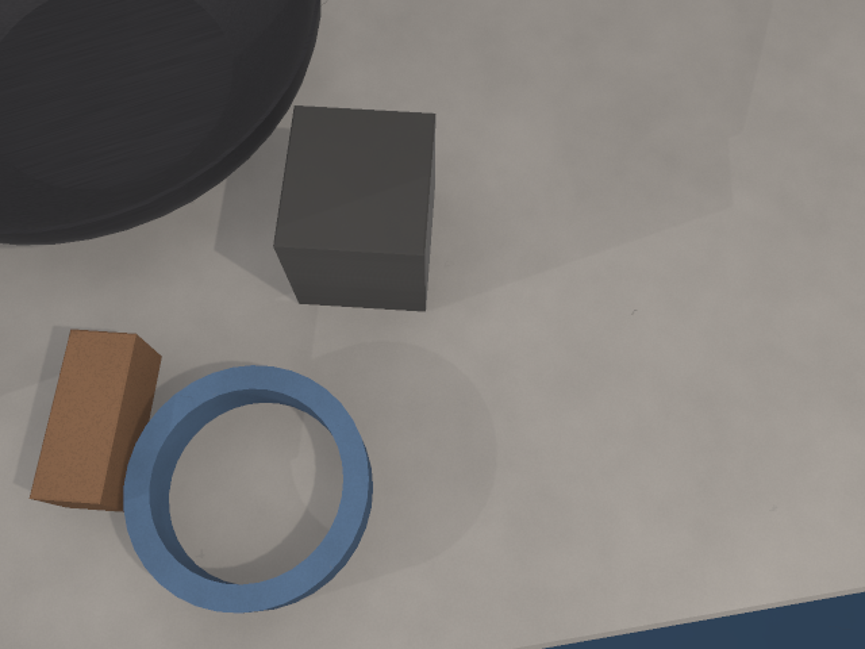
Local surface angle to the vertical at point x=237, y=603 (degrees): 90°
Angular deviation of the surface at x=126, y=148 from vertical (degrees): 90°
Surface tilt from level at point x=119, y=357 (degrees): 0°
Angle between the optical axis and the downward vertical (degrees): 20°
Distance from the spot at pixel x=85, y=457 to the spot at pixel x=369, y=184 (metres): 0.152 m
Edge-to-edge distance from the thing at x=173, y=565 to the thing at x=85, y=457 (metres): 0.004 m
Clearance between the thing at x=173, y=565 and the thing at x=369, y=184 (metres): 0.037 m
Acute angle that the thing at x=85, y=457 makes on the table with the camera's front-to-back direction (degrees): 4°
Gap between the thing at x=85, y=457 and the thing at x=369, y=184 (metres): 0.065 m
